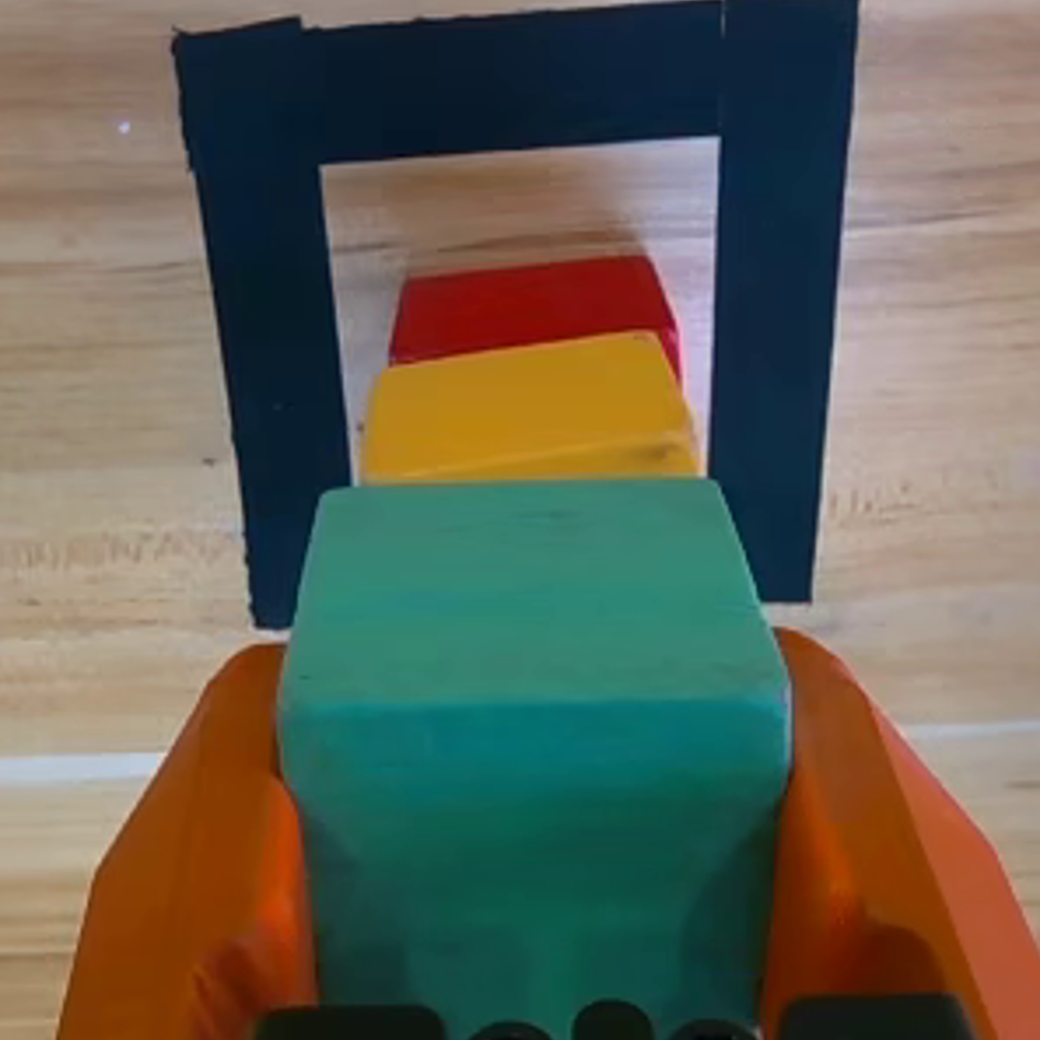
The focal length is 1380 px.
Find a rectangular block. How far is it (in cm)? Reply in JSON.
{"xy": [534, 684], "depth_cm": 11.0}
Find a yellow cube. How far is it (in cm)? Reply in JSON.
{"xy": [558, 407], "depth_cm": 16.6}
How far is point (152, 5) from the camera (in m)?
0.206
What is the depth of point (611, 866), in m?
0.116
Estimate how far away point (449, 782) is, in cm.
11.2
